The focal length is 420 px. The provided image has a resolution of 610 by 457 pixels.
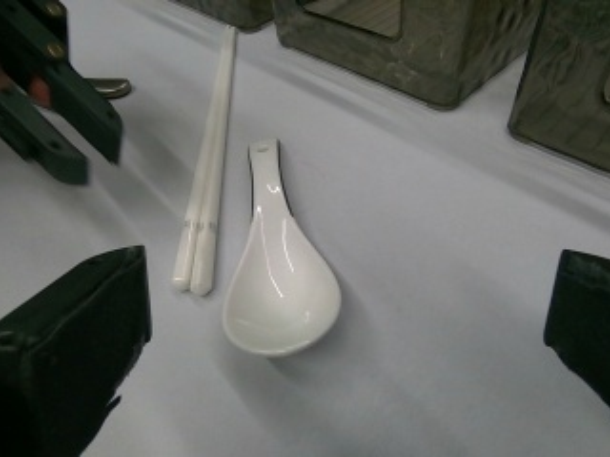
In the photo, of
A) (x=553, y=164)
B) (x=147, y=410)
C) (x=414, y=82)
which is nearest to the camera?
(x=147, y=410)

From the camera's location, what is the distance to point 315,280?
0.159 m

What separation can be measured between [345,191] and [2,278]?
0.167m

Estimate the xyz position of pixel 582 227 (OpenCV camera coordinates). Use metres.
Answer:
(0.113, 0.000, 0.167)

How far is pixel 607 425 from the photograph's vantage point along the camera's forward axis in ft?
0.400

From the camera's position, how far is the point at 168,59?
0.313m

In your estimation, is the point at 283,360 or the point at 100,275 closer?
the point at 100,275

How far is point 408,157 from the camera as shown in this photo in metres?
0.209

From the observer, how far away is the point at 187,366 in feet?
0.500

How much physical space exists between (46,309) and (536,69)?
0.661 feet

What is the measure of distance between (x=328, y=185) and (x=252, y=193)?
0.123ft

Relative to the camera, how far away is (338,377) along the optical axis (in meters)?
0.142

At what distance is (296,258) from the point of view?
0.169 meters

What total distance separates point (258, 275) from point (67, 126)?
0.185 m

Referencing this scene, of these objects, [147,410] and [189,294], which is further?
[189,294]

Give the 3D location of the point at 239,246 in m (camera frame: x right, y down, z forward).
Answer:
(-0.030, 0.008, 0.186)

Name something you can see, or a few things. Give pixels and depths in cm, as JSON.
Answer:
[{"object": "white spoon", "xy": [279, 277], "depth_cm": 17.0}]

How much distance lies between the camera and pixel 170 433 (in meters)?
0.138
